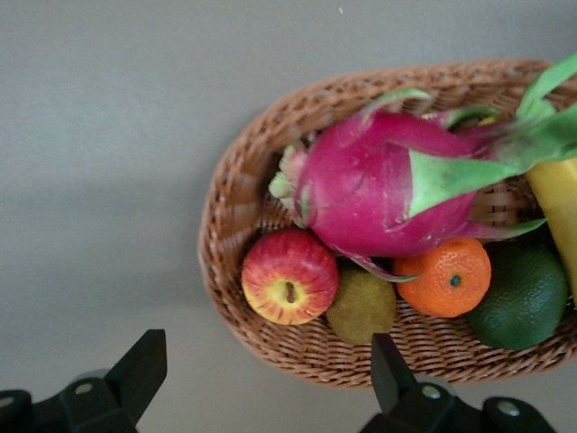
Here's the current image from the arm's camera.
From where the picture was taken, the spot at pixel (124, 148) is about 30.2 cm away.
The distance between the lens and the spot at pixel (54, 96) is 29.2 cm.
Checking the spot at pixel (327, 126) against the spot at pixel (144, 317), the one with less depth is the spot at pixel (327, 126).
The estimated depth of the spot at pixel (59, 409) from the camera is 10.0 cm.
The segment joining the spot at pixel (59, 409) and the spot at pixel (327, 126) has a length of 21.4 cm.
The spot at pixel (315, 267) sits 24.2 cm from the camera.
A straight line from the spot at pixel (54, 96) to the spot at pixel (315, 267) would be 26.2 cm long.
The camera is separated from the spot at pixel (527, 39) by 28.0 cm.
